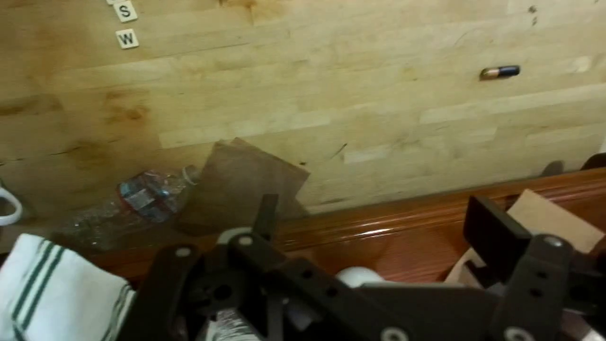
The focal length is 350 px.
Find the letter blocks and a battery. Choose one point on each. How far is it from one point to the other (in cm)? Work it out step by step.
Letter blocks: pixel (127, 39), depth ≈ 39.4 cm
Battery: pixel (501, 71), depth ≈ 48.6 cm
Offset across the image ≈ 47.5 cm
Depth offset = 48.6 − 39.4 = 9.2 cm
Straight-line distance = √(offset across the image² + depth offset²) = √(47.5² + 9.2²) = 48.4 cm
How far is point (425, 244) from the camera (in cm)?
47.4
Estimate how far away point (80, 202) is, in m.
0.50
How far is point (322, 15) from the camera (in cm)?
41.5
